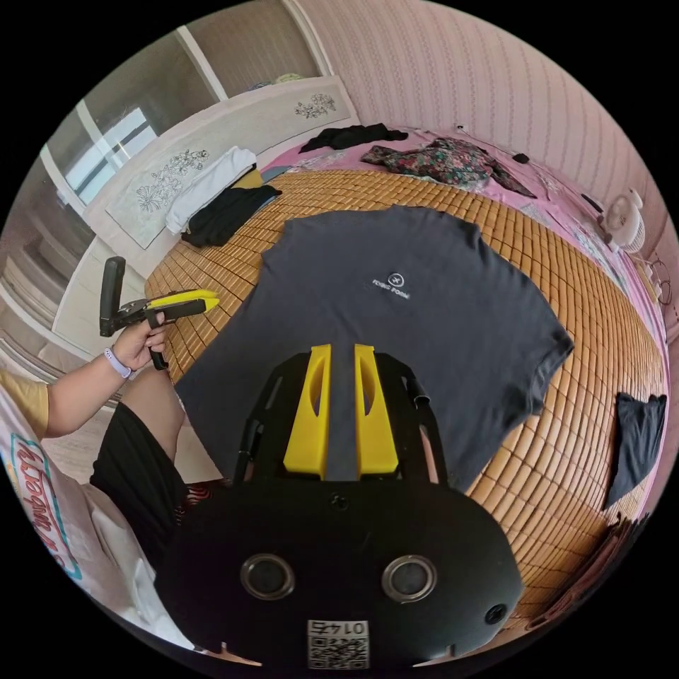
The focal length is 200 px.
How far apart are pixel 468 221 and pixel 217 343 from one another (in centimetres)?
57.4

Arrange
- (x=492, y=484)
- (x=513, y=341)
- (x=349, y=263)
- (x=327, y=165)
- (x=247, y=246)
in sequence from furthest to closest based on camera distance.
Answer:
1. (x=327, y=165)
2. (x=247, y=246)
3. (x=349, y=263)
4. (x=513, y=341)
5. (x=492, y=484)

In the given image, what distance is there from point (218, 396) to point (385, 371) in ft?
1.006

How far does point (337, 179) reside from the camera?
52.7 cm

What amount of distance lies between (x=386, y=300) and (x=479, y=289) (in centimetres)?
15.5

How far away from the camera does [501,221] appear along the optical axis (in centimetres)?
31.5

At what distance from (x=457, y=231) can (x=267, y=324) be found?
1.311ft

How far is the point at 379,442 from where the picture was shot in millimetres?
64

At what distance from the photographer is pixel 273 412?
7.5 centimetres

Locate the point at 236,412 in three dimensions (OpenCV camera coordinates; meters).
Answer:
(-0.159, 0.103, 0.271)

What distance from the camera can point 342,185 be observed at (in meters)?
0.494

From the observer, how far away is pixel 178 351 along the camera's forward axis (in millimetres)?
366

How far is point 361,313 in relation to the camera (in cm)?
29.3

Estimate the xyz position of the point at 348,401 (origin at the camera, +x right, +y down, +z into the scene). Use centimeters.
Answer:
(0.9, 7.1, 24.4)

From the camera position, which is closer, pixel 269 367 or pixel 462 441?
pixel 462 441

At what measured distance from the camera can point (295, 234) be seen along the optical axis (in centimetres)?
41.7

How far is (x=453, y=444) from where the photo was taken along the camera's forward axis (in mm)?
194

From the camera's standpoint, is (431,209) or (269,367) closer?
(269,367)

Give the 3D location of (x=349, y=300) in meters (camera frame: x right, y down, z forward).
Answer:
(0.013, -0.070, 0.308)

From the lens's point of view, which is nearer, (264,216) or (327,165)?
(264,216)

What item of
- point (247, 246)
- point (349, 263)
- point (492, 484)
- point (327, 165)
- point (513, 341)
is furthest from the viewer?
point (327, 165)

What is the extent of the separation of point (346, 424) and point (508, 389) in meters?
0.216

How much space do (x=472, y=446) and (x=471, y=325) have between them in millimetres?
161
